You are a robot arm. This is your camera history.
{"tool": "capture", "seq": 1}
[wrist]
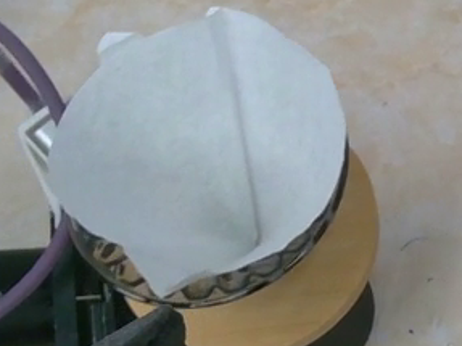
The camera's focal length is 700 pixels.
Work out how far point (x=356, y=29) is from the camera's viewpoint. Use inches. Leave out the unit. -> 20.7
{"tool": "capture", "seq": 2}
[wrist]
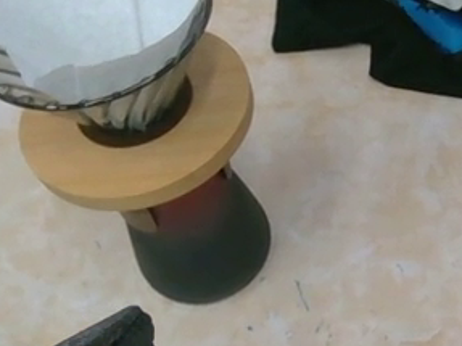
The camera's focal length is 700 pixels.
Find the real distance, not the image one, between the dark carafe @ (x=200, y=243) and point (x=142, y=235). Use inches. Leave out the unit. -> 1.3
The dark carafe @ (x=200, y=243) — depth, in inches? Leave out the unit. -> 16.7
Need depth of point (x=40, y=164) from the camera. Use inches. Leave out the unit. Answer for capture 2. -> 14.5
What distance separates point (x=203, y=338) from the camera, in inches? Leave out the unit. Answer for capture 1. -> 11.4
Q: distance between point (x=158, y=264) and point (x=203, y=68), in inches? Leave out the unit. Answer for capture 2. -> 5.2
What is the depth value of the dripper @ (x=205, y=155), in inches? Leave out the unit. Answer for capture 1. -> 10.6
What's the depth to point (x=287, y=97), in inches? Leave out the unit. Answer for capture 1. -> 10.1
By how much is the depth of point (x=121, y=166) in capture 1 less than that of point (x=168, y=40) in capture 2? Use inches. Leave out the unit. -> 1.6
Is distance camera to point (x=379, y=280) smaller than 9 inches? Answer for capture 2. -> nope
